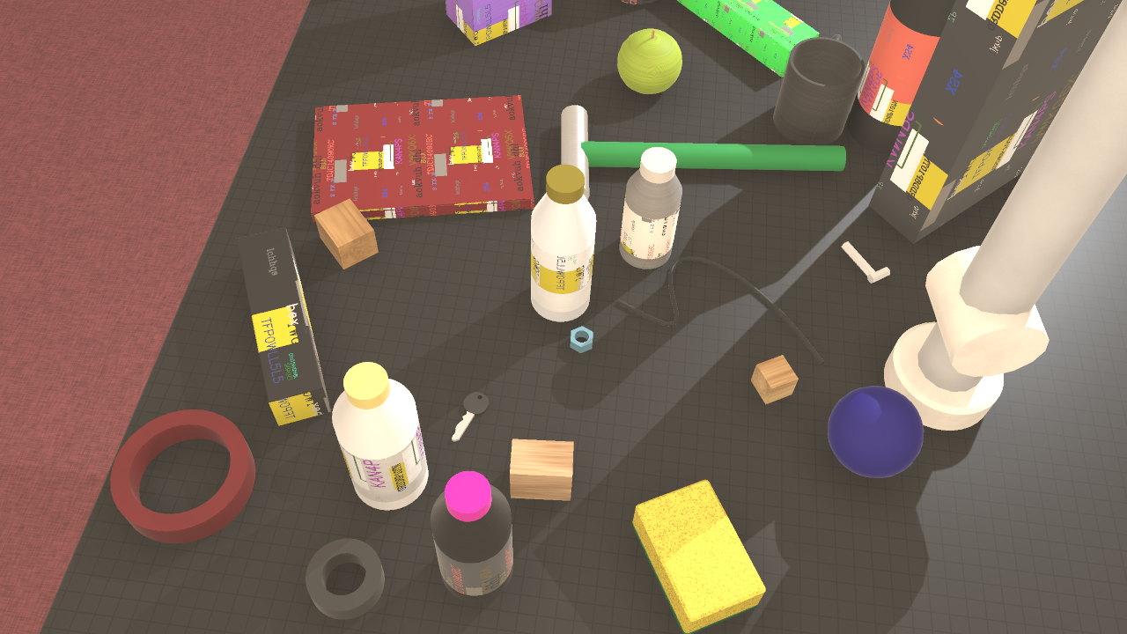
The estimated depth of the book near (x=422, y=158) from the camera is 38.2 in.
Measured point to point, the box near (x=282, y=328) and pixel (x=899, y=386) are 20.3 in apart.
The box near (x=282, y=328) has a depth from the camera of 32.2 in.
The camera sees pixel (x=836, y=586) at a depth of 29.5 in.
